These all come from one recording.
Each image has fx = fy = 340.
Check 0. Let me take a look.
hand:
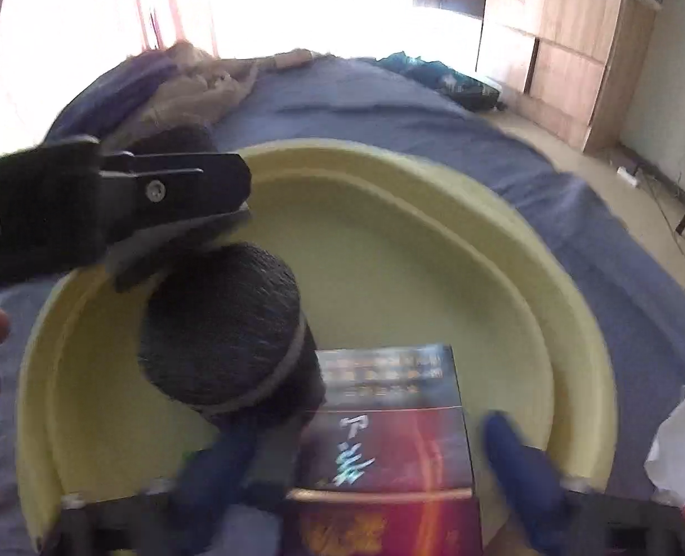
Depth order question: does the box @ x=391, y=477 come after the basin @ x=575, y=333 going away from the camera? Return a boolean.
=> false
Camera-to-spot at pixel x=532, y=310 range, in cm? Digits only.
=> 12.7
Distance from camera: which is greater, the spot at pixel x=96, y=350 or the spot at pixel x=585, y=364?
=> spot at pixel x=96, y=350
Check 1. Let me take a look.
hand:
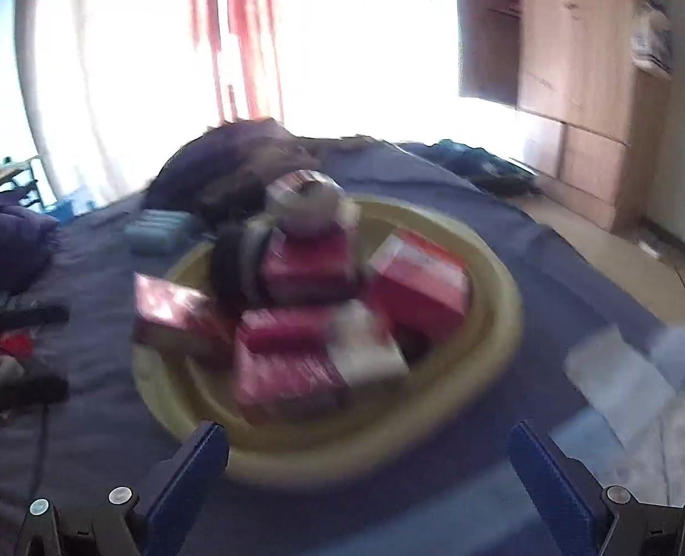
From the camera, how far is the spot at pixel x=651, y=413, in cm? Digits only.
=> 14.9
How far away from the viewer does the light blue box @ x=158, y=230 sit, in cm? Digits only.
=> 43.3
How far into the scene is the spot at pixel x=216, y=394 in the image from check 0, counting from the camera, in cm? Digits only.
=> 7.4
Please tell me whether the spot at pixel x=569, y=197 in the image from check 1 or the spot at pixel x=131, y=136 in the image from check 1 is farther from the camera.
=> spot at pixel x=569, y=197 in the image from check 1
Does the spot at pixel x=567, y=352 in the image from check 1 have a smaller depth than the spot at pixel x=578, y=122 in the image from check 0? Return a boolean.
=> true
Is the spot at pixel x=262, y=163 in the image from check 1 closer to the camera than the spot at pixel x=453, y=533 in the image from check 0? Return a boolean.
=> false
